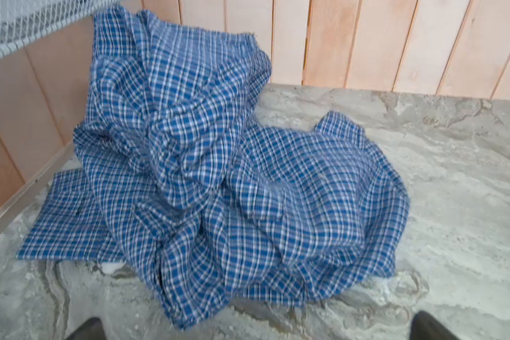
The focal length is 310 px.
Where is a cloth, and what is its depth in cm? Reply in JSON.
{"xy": [237, 208], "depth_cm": 19.1}
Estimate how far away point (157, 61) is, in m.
0.183
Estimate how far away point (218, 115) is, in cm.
18.5
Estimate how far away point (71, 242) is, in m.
0.232
